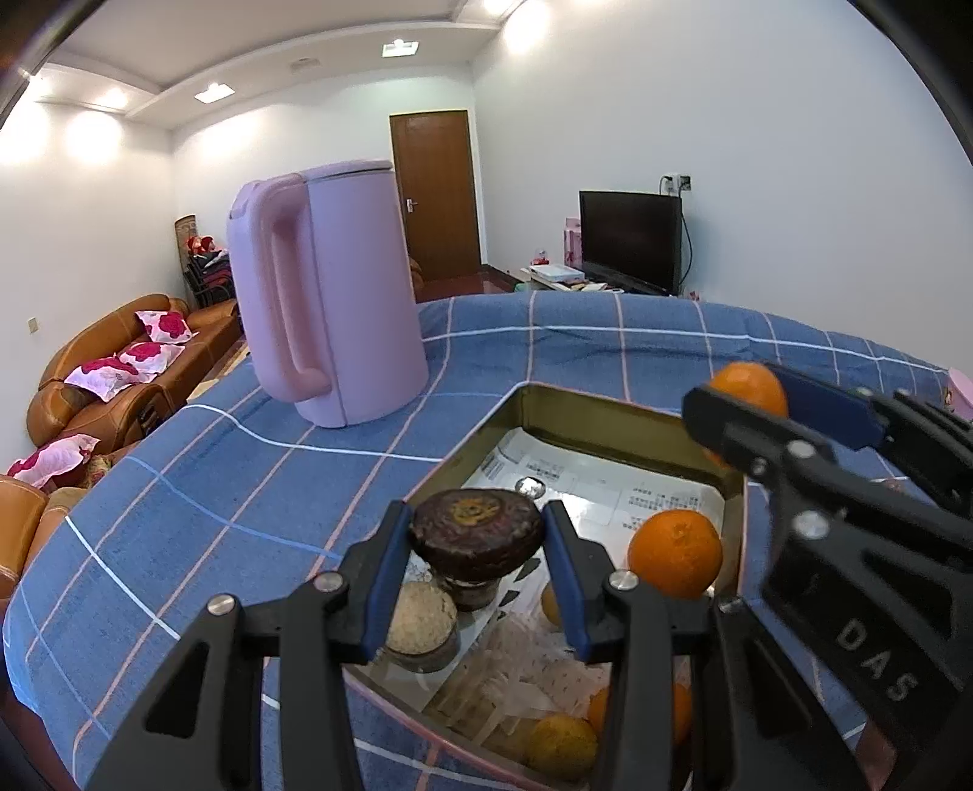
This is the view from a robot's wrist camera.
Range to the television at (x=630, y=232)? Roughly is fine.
About 151 centimetres
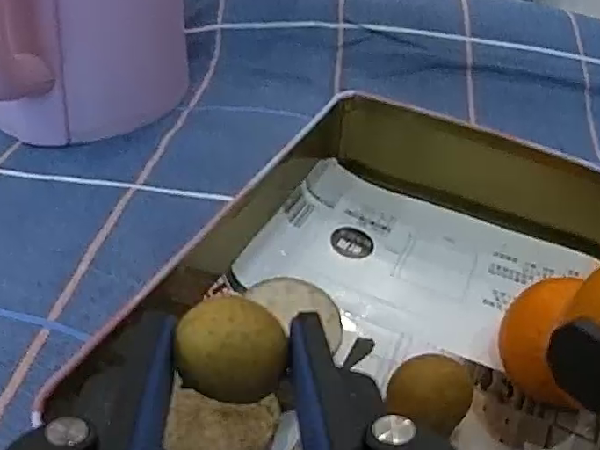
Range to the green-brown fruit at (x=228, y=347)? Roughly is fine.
About 11 centimetres
